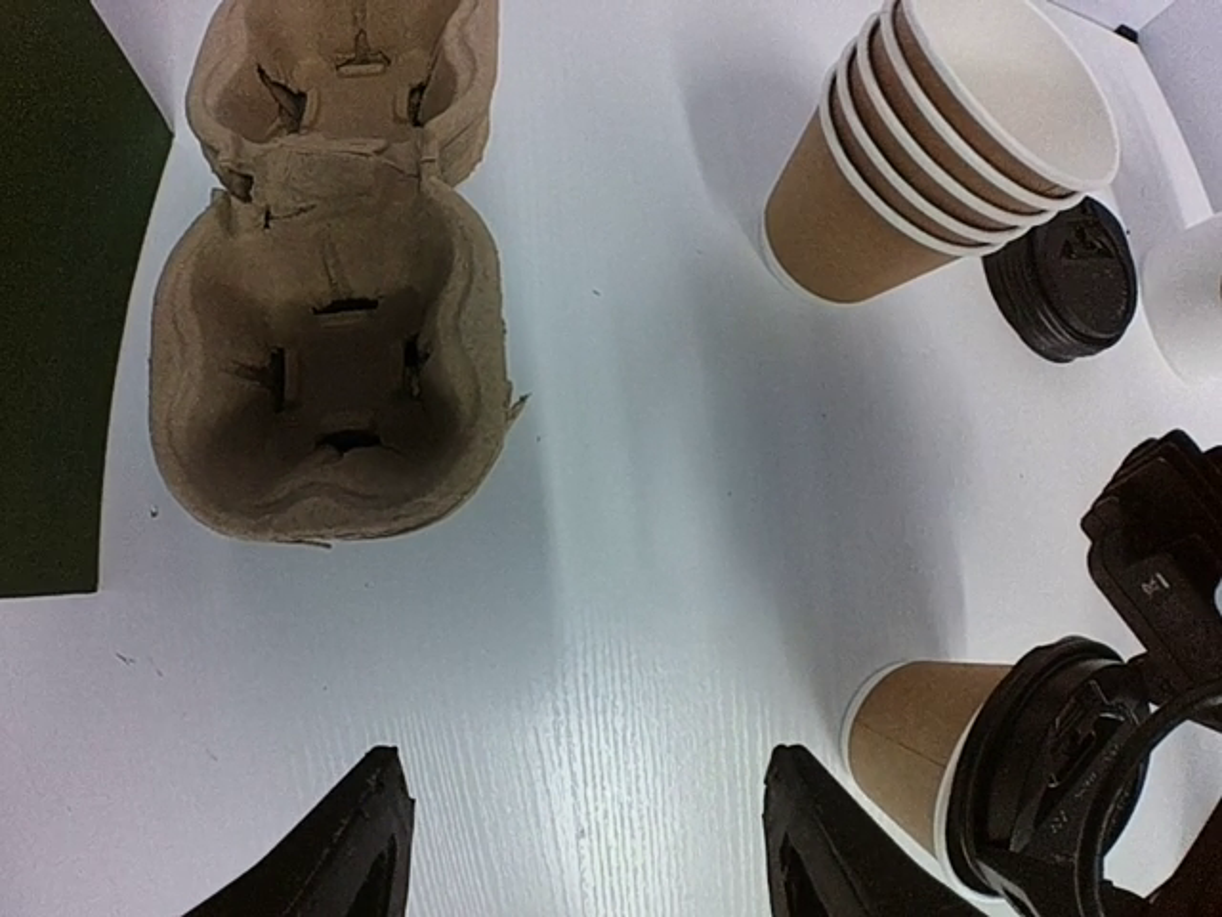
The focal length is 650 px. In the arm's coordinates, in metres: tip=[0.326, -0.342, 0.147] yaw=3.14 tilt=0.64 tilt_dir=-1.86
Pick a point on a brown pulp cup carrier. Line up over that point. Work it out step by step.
Brown pulp cup carrier: at (333, 392)
Spot straight below the gripper: (513, 654)
Error right in the picture ≈ -0.063 m
Error up in the picture ≈ 0.088 m
Picture right, in the arm's axes = (cos(yaw), sin(yaw)) = (cos(3.14), sin(3.14)) = (-1.000, 0.002)
Picture up, in the arm's axes = (-sin(yaw), cos(yaw)) = (-0.002, -1.000)
Move = error right * picture right + error up * picture up = -0.063 * (-1.000, 0.002) + 0.088 * (-0.002, -1.000) = (0.063, -0.088) m
Target = tip + move = (0.326, -0.342) + (0.063, -0.088) = (0.389, -0.430) m
Distance to move = sqrt(0.063^2 + (-0.088)^2) = 0.108 m
Lined up to begin with (within 0.02 m)? 0.108 >= 0.02, so no
